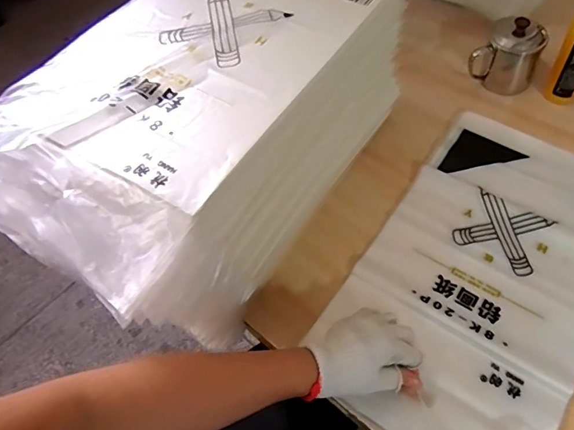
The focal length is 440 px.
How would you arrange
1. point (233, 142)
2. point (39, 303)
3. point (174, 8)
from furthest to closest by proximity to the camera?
point (39, 303)
point (174, 8)
point (233, 142)

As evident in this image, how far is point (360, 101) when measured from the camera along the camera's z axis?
1.860 feet

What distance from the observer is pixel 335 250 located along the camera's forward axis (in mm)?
586

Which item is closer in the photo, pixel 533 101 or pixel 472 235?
pixel 472 235

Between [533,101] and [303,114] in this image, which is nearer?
[303,114]

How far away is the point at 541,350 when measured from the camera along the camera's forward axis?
1.554ft

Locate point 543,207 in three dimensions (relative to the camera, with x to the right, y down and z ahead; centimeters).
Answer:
(34.9, -1.0, 56.3)

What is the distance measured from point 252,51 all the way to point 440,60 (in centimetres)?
43.2

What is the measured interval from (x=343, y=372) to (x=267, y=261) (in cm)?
16.1

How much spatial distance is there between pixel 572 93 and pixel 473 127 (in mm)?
167

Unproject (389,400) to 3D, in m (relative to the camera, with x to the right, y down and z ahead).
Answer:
(0.113, 0.204, 0.479)

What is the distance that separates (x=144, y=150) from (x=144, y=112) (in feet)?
0.162

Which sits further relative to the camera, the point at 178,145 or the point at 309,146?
the point at 309,146

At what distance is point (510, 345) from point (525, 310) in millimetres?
51

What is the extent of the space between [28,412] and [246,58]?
0.357 m

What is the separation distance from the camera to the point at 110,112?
0.447 meters

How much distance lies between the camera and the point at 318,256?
22.97 inches

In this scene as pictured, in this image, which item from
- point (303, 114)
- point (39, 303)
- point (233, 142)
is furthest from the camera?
point (39, 303)

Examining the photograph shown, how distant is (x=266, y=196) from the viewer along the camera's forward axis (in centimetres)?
45.9

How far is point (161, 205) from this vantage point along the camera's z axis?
391 mm

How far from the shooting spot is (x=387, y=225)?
59.5cm

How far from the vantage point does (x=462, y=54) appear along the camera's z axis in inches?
30.01

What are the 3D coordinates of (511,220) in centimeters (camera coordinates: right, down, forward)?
(30.2, 0.8, 56.4)
